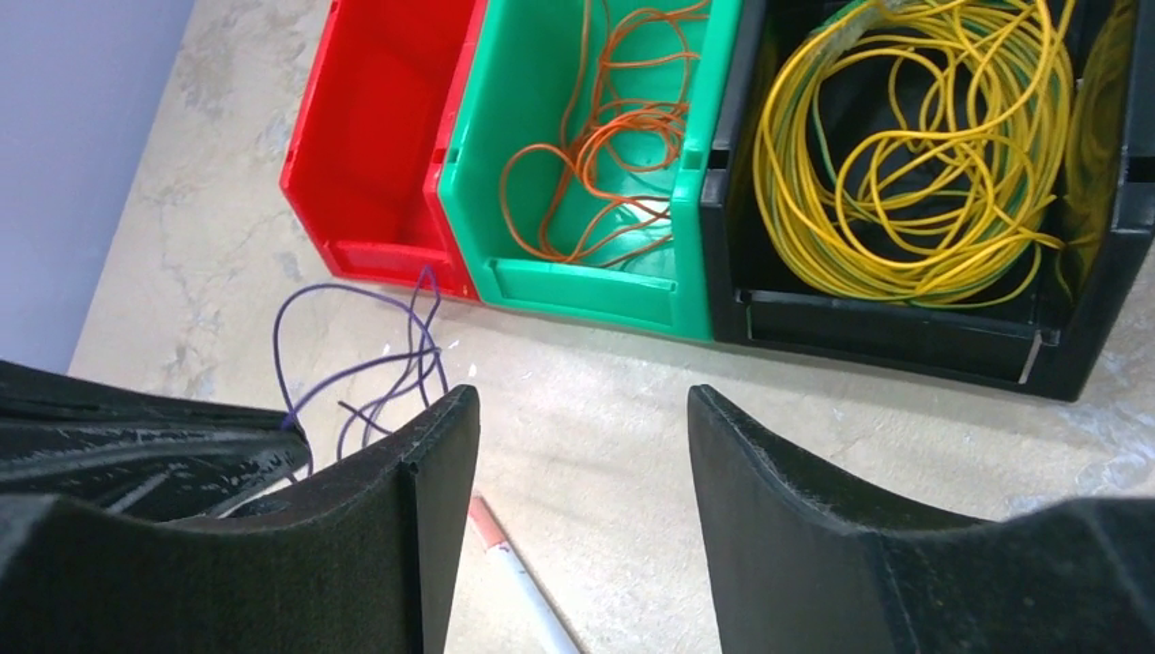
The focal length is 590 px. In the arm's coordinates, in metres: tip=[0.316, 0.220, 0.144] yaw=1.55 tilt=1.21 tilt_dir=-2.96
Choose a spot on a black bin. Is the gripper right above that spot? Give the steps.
Black bin: pixel (1020, 346)
Where the gripper would land: (727, 438)
Error right in the picture ~ 0.107 m
Error up in the picture ~ 0.019 m
Picture right, in the arm's axes = (cos(yaw), sin(yaw)) = (cos(1.55), sin(1.55)) = (0.021, 1.000)
Picture up, in the arm's axes = (-sin(yaw), cos(yaw)) = (-1.000, 0.021)
Move = error right * picture right + error up * picture up = 0.107 * (0.021, 1.000) + 0.019 * (-1.000, 0.021) = (-0.017, 0.107) m
Goal = tip + move = (0.316, 0.220) + (-0.017, 0.107) = (0.299, 0.327) m
Distance to move = sqrt((-0.017)**2 + 0.107**2) = 0.108 m
Lined up (within 0.02 m)? 0.108 >= 0.02, so no
